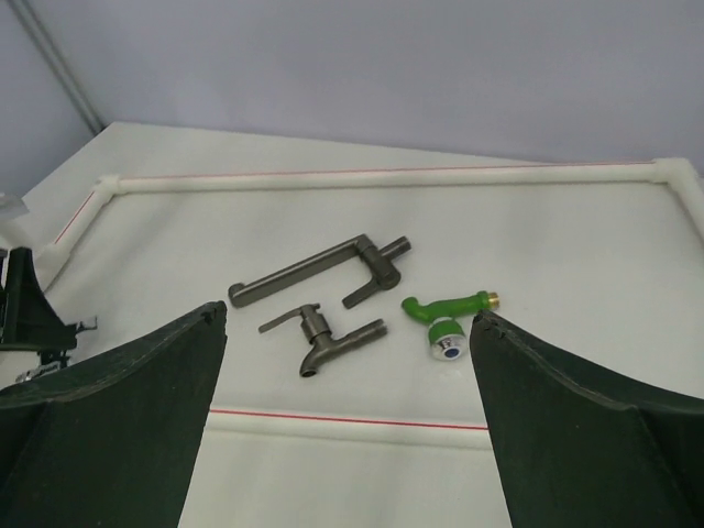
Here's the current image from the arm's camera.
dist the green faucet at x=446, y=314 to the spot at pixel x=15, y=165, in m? 0.835 m
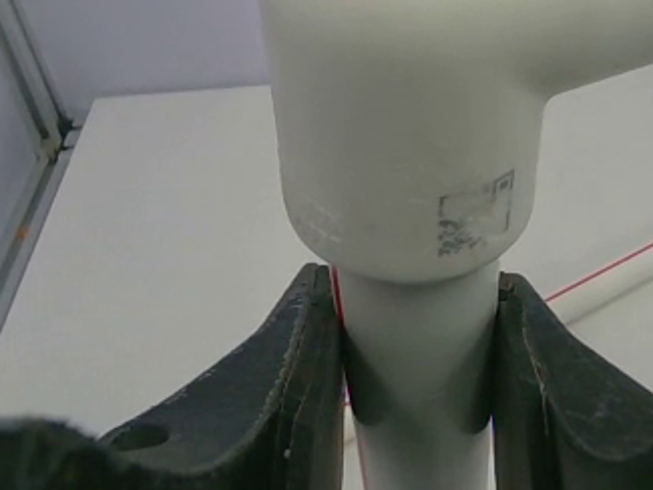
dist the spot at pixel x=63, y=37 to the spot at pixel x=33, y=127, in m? 0.092 m
